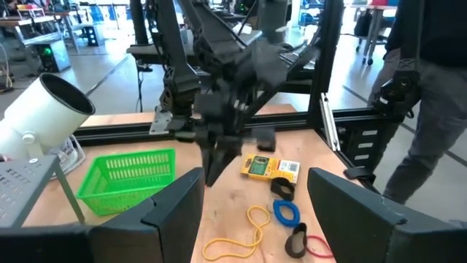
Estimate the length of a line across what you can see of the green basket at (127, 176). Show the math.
Real size: about 16.4 cm
Opposite edges: (79, 188), (173, 177)
Apparent size = sqrt((173 - 79)^2 + (188 - 177)^2) = 95 px
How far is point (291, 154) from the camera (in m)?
0.56
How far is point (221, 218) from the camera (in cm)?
39.6
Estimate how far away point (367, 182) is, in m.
0.47
